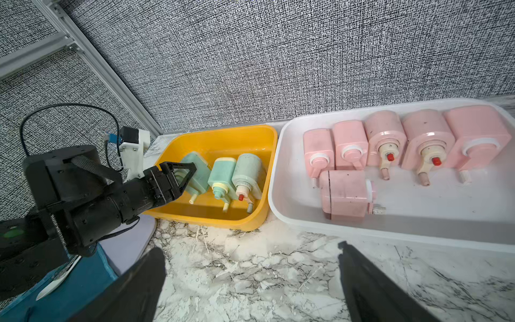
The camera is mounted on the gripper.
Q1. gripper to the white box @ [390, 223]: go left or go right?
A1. right

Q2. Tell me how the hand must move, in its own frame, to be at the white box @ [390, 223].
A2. 22.9 cm right; 13.6 cm down; 15.9 cm forward

